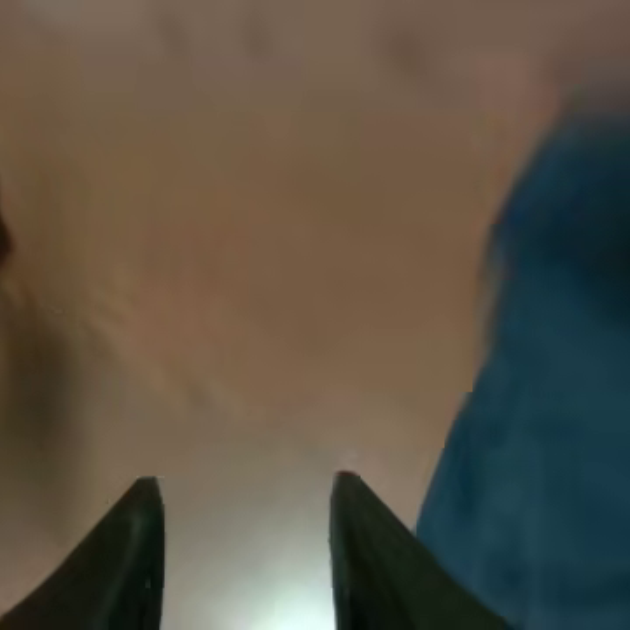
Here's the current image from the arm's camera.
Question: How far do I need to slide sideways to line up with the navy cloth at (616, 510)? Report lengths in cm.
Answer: The left-right offset of the navy cloth at (616, 510) with respect to the end effector is 15.9 cm to the right.

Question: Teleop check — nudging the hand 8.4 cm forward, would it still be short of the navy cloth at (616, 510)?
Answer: yes

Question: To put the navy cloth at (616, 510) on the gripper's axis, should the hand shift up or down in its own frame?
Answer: To aim directly at the navy cloth at (616, 510), the end effector must shift, in its own frame, down.

